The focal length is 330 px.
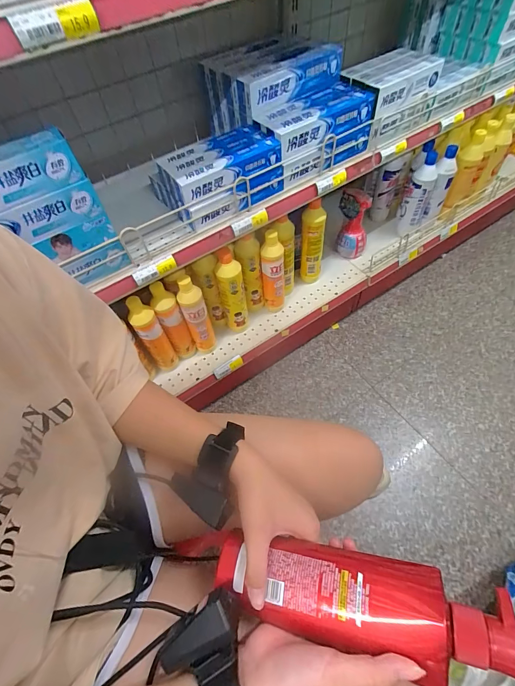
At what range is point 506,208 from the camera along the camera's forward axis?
129.8 centimetres

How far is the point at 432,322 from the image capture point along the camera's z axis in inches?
42.69

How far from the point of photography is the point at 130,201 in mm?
746

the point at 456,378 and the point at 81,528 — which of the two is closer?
the point at 81,528

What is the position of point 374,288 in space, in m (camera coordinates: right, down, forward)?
(0.367, -0.169, 1.032)

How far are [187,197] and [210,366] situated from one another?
1.309ft

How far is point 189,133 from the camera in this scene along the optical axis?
2.643ft

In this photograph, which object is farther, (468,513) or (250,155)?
(468,513)

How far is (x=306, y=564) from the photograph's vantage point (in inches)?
10.98

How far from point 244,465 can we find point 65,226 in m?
0.428

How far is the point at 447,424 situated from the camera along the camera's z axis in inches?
35.24

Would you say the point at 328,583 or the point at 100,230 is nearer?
the point at 328,583

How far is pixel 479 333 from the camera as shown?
3.445ft

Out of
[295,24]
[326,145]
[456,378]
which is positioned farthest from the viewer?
[456,378]

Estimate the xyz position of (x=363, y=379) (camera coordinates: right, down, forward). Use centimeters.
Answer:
(32.1, 11.1, 98.0)

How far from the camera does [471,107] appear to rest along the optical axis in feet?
2.792

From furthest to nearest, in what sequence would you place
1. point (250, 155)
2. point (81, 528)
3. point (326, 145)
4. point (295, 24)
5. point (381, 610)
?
point (295, 24)
point (326, 145)
point (250, 155)
point (81, 528)
point (381, 610)

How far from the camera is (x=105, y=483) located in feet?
1.152

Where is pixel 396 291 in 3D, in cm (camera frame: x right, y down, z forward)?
(49.3, -18.1, 116.2)

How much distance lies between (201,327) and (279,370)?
1.160 ft

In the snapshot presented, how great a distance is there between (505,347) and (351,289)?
0.532m

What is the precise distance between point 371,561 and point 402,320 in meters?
0.942

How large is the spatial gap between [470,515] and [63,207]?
3.395ft
